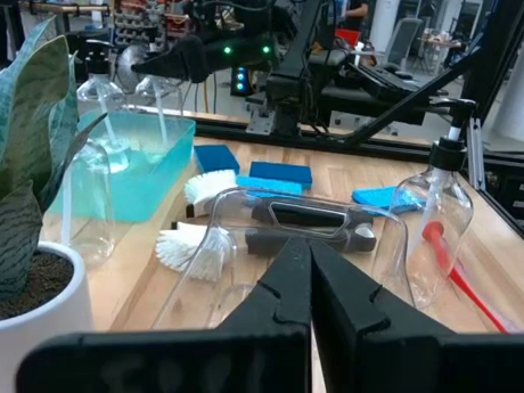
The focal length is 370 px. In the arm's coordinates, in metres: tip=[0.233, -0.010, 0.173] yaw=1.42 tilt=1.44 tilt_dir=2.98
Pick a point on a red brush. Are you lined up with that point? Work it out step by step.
Red brush: pixel (433, 228)
Going straight down, the gripper lands: below the image
Error right in the image ≈ 0.150 m
Error up in the image ≈ 0.211 m
Image right, in the arm's axes = (cos(yaw), sin(yaw)) = (cos(1.42), sin(1.42)) = (0.150, 0.989)
Image up, in the arm's axes = (-sin(yaw), cos(yaw)) = (-0.989, 0.150)
Move = error right × image right + error up × image up = 0.150 × (0.150, 0.989) + 0.211 × (-0.989, 0.150) = (-0.186, 0.180) m
Goal = tip + move = (0.233, -0.010) + (-0.186, 0.180) = (0.047, 0.170) m
Length of the move = √((-0.186)² + 0.180²) = 0.259 m
Lined up (within 0.02 m)? 0.259 ≥ 0.02, so no
